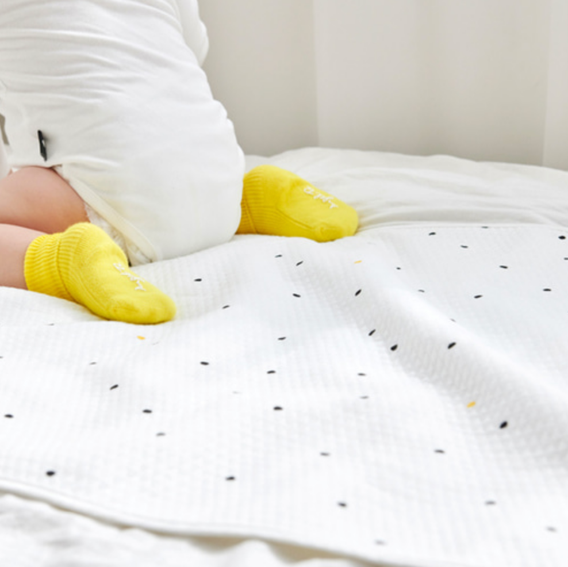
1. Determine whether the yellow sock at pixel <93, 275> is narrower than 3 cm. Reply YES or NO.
NO
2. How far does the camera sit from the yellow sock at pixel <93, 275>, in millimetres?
907 mm
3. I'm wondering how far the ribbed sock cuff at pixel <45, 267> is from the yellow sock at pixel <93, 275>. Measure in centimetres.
5.2 cm
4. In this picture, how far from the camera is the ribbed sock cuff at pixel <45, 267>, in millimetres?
931 mm
